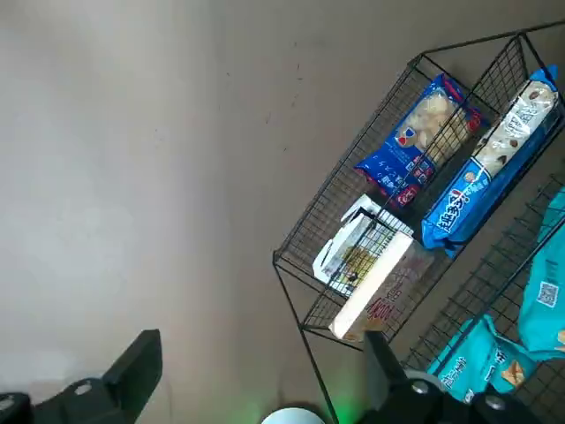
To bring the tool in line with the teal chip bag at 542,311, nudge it right.
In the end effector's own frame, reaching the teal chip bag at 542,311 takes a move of 18.7 cm to the right, 2.2 cm down and 7.7 cm forward.
